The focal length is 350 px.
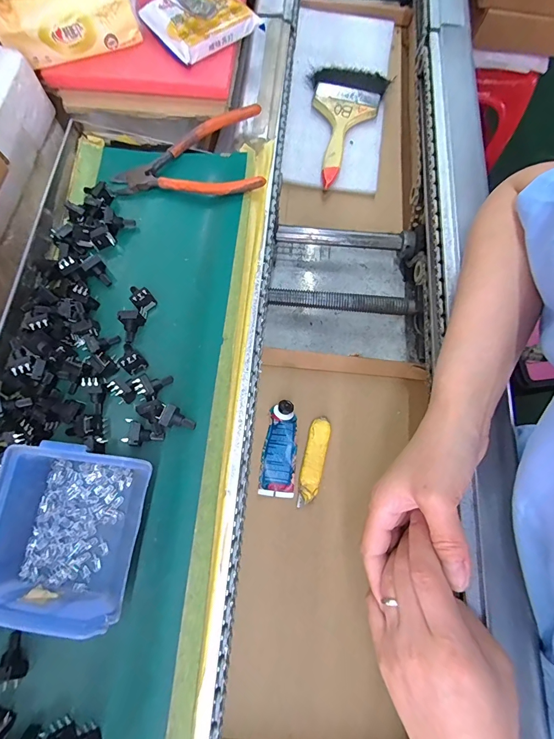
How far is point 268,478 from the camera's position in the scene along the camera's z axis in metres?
0.372

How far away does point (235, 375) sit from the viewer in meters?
0.293

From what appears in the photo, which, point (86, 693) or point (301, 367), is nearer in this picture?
point (86, 693)

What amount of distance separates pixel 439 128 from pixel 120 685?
569 millimetres

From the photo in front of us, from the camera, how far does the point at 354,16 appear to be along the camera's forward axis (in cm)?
58.6

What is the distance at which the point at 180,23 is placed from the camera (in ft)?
1.188

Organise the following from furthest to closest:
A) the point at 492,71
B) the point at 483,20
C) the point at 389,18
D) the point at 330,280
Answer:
the point at 492,71 > the point at 483,20 > the point at 389,18 > the point at 330,280

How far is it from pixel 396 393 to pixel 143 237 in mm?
316

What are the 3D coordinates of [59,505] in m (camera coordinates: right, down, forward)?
(-0.163, 0.102, 0.264)

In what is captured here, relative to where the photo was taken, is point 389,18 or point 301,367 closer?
point 301,367

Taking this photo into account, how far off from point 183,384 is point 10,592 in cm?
18.0

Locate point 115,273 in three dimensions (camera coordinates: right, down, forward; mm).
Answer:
(-151, -90, 331)

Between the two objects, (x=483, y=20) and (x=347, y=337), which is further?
(x=483, y=20)

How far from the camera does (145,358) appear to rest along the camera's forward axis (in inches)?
11.91

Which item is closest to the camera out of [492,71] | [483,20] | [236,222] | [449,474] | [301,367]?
[449,474]

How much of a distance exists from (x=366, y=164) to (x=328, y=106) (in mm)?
102

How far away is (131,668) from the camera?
240 millimetres

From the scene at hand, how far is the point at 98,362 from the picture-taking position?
0.285 metres

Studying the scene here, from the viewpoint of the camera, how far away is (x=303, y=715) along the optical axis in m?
0.320

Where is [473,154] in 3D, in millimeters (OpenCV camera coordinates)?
(202, -221, 362)

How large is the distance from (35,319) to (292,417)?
25.3 centimetres

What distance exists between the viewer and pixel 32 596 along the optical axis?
234mm

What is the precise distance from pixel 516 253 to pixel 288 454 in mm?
266
